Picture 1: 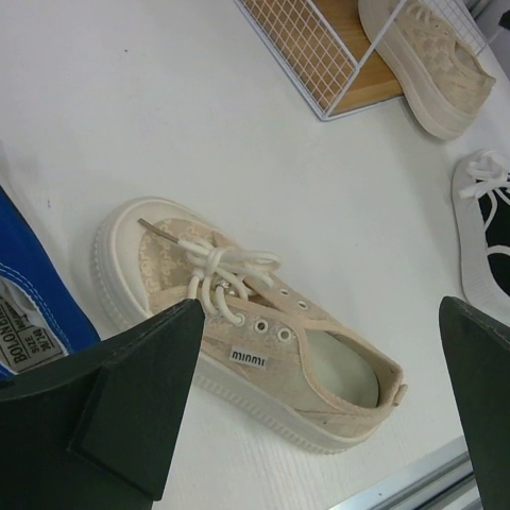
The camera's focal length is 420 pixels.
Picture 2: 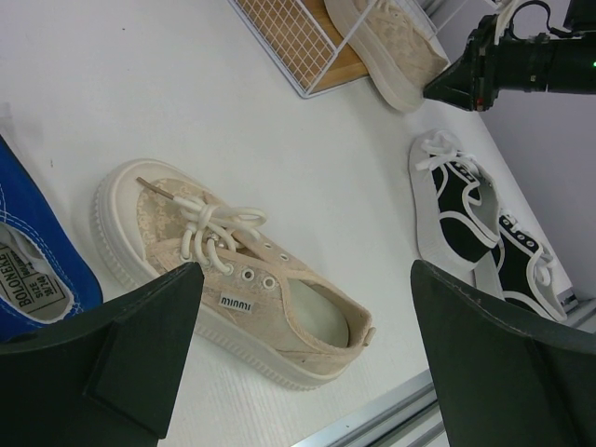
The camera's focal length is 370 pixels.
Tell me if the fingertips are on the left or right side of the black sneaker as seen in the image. left
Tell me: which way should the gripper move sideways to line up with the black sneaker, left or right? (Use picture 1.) right
